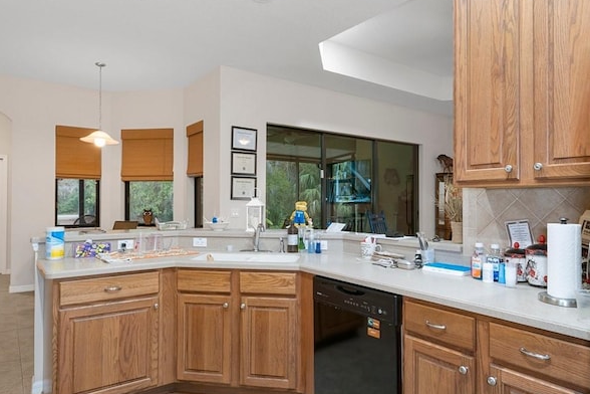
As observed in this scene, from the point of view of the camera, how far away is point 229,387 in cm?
252

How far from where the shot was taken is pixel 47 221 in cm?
547

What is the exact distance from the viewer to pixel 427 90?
5837 millimetres

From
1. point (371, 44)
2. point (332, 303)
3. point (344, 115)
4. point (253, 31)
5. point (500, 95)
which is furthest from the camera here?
point (344, 115)

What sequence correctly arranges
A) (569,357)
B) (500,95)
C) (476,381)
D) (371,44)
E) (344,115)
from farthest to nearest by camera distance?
1. (344,115)
2. (371,44)
3. (500,95)
4. (476,381)
5. (569,357)

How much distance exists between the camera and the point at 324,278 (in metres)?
2.27

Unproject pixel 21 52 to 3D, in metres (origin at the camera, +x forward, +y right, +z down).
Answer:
(4.31, -3.15, -1.66)

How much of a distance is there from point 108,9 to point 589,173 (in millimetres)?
3656

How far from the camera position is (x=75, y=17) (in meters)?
3.44

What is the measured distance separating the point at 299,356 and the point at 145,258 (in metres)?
1.23

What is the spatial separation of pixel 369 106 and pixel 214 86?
8.26ft

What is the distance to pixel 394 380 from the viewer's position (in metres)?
1.85

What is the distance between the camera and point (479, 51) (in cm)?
191

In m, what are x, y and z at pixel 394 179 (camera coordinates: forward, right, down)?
(6.62, 1.72, -0.30)

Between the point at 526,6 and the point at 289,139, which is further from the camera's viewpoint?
the point at 289,139

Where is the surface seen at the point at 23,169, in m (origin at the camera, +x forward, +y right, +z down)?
(5.32, -3.86, -0.39)

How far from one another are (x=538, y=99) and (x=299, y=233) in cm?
186

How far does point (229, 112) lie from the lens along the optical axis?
4655 mm

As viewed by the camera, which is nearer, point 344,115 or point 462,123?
point 462,123

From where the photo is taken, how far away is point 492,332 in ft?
4.92

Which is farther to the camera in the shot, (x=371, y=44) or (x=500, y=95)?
(x=371, y=44)

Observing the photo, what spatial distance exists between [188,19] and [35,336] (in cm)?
286

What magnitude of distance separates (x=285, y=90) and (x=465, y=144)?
3.51 m
